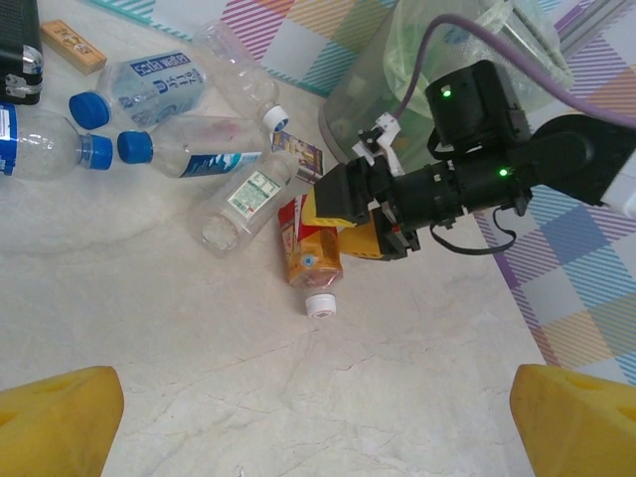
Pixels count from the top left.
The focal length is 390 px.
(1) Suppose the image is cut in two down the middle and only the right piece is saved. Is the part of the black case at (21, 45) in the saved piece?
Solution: no
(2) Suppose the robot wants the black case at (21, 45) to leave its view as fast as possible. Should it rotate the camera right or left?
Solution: right
